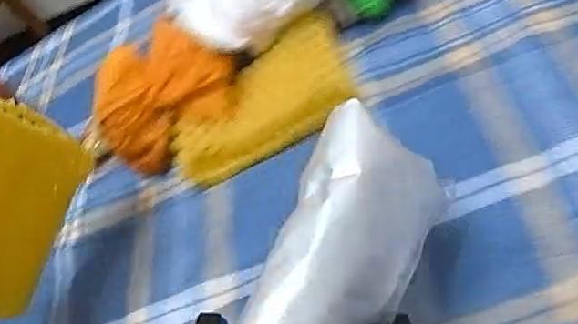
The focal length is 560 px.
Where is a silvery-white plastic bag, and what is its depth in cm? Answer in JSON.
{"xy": [341, 265], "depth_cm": 11.4}
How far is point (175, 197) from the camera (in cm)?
23.9
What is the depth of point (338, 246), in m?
0.115
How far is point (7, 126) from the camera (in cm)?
16.1
